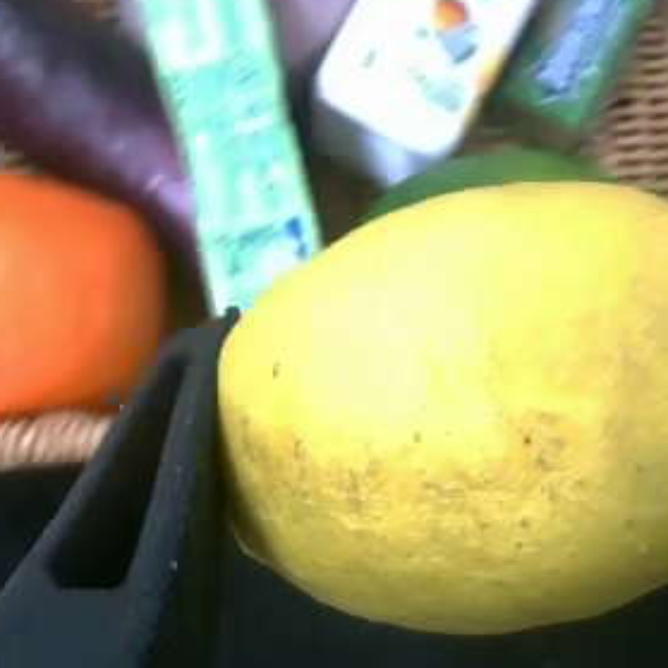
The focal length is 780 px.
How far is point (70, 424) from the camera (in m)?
0.17
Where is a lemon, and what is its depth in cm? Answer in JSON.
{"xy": [503, 377], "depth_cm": 8.1}
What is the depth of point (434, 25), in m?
0.20
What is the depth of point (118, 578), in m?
0.09
